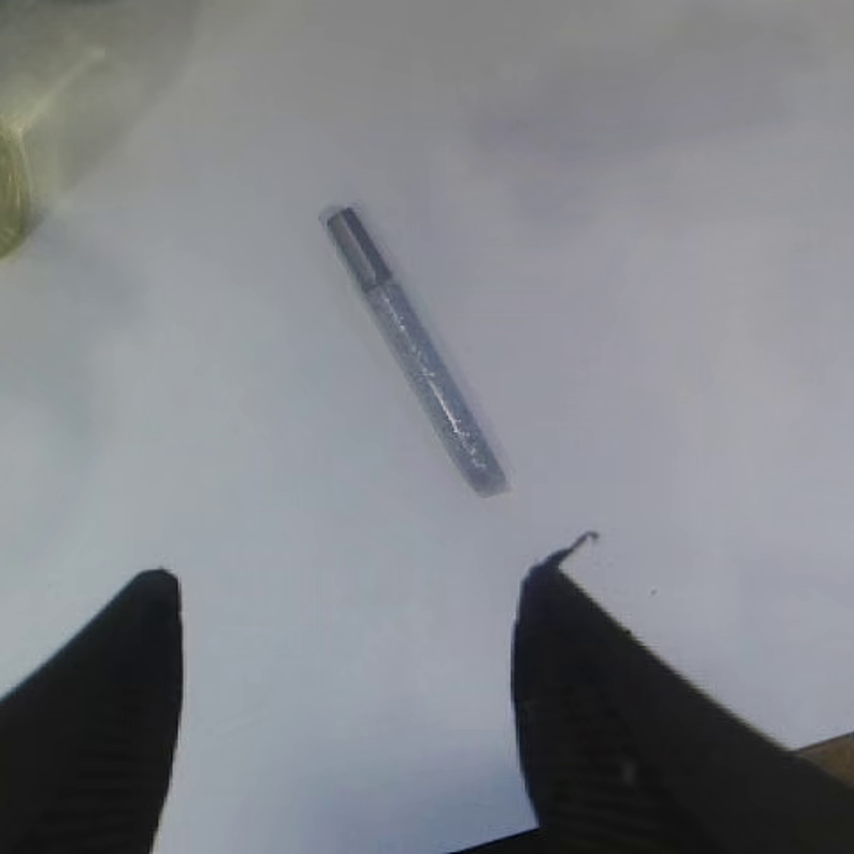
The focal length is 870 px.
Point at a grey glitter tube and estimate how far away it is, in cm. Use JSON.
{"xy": [458, 427], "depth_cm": 34.9}
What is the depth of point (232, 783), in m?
0.341
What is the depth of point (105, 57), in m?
0.344
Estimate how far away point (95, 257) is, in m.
0.340
